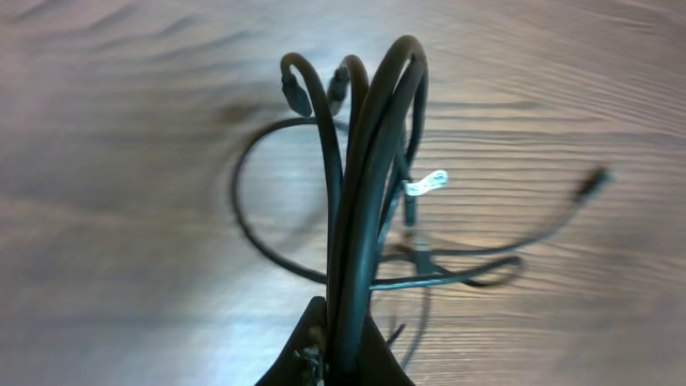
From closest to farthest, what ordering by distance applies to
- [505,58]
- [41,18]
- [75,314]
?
[41,18] → [75,314] → [505,58]

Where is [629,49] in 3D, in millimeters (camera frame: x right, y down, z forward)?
(255, -128, 308)

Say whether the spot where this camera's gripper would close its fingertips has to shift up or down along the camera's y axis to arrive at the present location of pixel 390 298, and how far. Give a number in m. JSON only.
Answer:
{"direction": "down", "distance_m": 0.051}

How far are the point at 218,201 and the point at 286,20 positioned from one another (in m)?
0.125

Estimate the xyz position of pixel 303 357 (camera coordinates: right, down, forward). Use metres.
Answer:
(-0.007, 0.030, 0.063)

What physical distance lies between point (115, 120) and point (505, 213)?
0.298m

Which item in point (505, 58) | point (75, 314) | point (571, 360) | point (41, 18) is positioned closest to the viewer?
point (41, 18)

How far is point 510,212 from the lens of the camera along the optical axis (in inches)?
11.88

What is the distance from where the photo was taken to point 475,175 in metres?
0.284

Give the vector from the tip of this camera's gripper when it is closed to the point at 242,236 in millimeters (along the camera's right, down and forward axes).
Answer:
(-69, -4, 144)

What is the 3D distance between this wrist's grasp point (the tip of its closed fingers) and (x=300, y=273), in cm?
16.6

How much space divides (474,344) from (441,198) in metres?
0.146

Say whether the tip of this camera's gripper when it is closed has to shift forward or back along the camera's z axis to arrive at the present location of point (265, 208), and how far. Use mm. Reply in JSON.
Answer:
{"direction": "forward", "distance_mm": 145}

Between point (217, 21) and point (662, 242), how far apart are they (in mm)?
473

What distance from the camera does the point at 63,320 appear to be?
8.55 inches

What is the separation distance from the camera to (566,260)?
0.331 m

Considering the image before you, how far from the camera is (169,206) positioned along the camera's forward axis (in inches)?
8.78

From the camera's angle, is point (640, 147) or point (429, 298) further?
point (640, 147)

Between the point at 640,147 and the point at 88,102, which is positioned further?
the point at 640,147

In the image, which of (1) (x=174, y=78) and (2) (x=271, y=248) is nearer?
(1) (x=174, y=78)

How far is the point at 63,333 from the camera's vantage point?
0.219 metres

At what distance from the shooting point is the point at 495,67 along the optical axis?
10.71 inches

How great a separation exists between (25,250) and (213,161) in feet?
0.394

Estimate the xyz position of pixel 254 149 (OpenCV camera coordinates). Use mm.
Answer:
(-60, -29, 231)

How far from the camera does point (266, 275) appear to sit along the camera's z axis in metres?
0.249

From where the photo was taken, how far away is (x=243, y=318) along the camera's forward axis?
0.821 ft

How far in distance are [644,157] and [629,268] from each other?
11.7 cm
